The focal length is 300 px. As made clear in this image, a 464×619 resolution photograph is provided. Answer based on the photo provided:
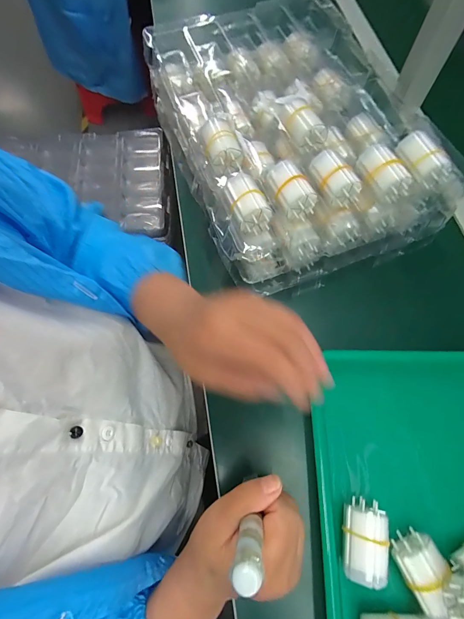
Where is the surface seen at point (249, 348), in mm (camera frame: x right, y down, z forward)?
(13, 27, 203)

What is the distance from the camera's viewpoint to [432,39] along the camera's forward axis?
49.0 cm

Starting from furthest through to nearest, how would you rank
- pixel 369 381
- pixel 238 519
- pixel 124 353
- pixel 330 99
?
1. pixel 330 99
2. pixel 369 381
3. pixel 124 353
4. pixel 238 519

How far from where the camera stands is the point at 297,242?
34.1 cm

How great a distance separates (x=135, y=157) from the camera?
745 millimetres

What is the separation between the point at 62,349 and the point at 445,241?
0.487m

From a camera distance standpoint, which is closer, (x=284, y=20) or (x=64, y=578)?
(x=64, y=578)

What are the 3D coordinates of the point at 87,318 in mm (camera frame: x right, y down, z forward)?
(-124, 9, 262)

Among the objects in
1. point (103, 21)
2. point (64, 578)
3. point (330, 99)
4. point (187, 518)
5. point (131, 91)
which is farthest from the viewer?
point (131, 91)

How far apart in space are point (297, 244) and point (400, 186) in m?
0.124

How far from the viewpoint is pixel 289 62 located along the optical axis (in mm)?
495

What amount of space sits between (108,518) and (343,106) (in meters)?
0.567

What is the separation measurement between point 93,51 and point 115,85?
14.2 centimetres

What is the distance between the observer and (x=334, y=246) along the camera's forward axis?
0.367 metres

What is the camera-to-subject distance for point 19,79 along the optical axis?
166.7cm

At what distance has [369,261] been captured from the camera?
41.6 centimetres

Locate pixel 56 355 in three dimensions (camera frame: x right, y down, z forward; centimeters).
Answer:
(-12.6, 3.4, 21.9)

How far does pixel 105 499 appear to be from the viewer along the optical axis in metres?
0.224

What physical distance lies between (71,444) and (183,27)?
0.579 metres

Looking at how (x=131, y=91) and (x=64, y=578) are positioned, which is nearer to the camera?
(x=64, y=578)

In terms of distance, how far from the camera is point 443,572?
0.253 metres

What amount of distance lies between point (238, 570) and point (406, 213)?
40.1 centimetres

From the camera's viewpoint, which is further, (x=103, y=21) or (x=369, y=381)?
(x=103, y=21)
